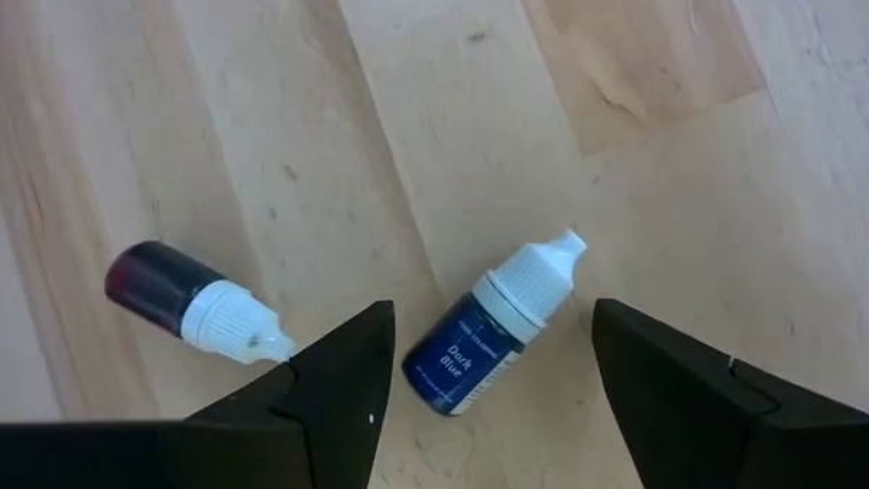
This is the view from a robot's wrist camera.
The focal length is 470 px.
Trading the positions of the dark red dropper bottle at x=190, y=295 and the small dark blue dropper bottle at x=485, y=333, which of them, the dark red dropper bottle at x=190, y=295 or the small dark blue dropper bottle at x=485, y=333, moves to the right?
Answer: the dark red dropper bottle
After mirroring the image left-to-right, would the dark red dropper bottle at x=190, y=295 sit to the left or right of the small dark blue dropper bottle at x=485, y=333?
Answer: right
